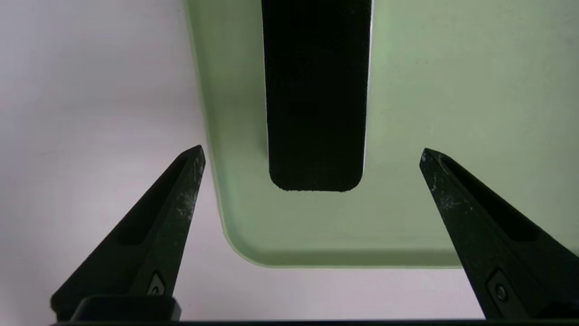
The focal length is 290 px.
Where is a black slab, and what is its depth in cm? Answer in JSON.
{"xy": [315, 98], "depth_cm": 15.9}
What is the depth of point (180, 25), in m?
0.187
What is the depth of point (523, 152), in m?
0.184
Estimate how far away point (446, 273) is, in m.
0.216
